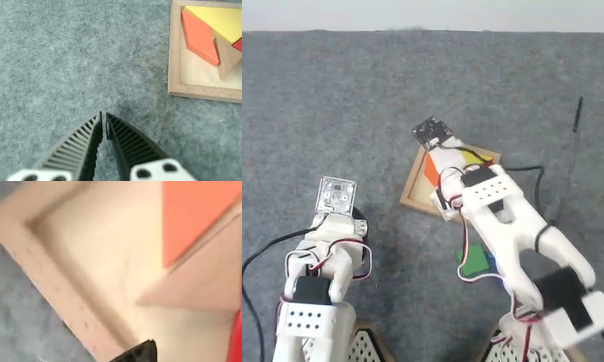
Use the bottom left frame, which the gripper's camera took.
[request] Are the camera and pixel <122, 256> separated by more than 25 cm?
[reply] no
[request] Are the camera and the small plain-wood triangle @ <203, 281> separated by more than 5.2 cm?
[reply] yes
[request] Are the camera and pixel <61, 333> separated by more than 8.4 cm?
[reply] yes
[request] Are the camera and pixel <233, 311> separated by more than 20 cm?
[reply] no
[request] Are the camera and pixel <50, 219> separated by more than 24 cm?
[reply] no
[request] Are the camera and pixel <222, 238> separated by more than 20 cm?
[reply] no
